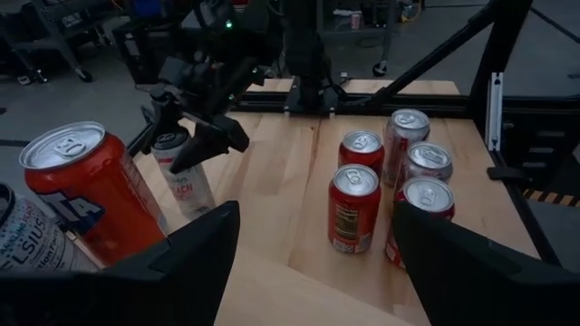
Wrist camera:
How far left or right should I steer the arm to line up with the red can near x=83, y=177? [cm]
Left 15.2 cm.
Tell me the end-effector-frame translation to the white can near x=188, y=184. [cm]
Left 16.0 cm, down 11.3 cm, forward 28.8 cm.
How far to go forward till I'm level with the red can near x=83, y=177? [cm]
8.6 cm.
